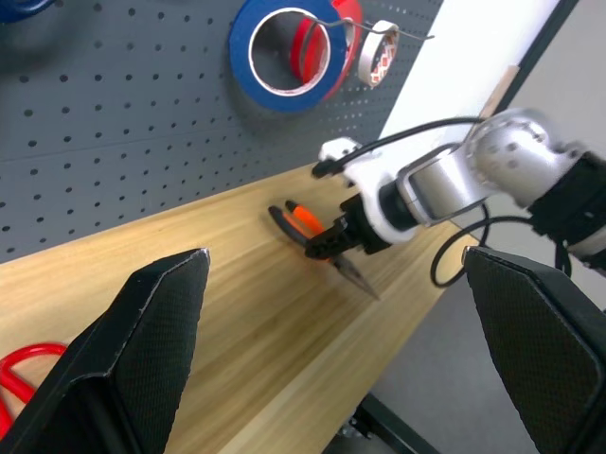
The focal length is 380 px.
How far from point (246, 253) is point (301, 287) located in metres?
0.07

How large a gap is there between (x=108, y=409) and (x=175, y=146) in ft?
1.23

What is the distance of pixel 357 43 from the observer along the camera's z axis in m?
0.47

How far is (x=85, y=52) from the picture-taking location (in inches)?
10.76

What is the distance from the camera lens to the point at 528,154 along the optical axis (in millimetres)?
263

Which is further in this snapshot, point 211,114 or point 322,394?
point 211,114

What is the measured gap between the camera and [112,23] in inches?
10.81

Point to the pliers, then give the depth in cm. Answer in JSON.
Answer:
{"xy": [305, 223], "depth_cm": 46.2}

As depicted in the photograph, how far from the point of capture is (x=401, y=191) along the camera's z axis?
0.32 meters

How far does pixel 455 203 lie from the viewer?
295 mm

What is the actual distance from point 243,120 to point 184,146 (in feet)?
0.28

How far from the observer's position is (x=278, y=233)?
45.5 cm

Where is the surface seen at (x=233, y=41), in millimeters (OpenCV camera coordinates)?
(-62, -171, 339)

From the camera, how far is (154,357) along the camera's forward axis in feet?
0.23

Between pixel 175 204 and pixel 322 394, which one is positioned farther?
pixel 175 204

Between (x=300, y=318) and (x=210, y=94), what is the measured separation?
0.25m

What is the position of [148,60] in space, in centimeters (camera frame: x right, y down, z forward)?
(-12.9, -14.3, 31.3)
